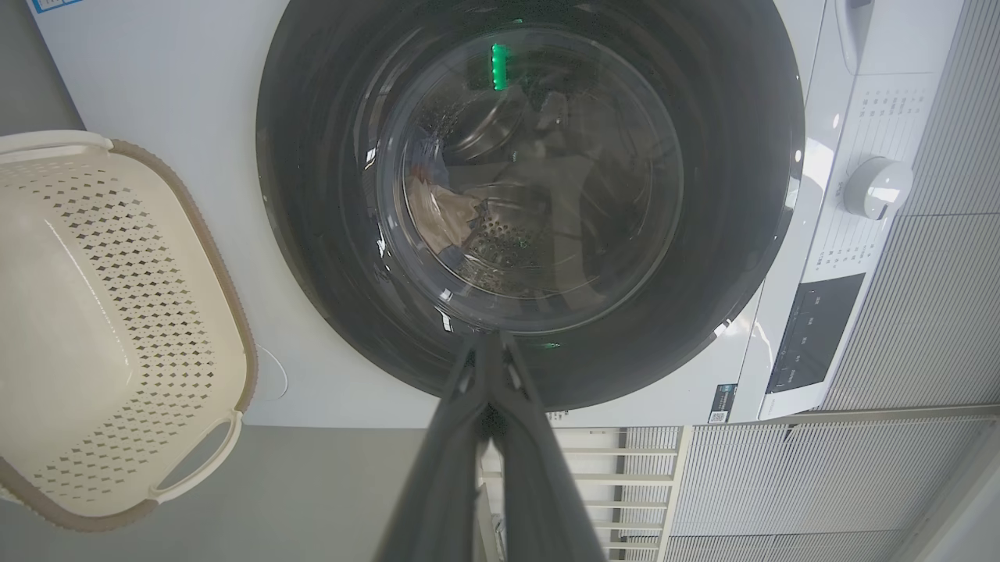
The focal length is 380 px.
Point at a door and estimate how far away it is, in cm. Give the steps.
Location: (312, 235)
Endpoints: (265, 205), (782, 205)
Apparent size = 782 - 265 = 517 px
True size ≈ 47.6 cm
Distance from the camera = focal length × true size / apparent size = 380 × 47.6 / 517 = 35.0 cm
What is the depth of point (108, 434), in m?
0.369
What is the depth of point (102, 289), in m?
0.395
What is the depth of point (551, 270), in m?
0.436
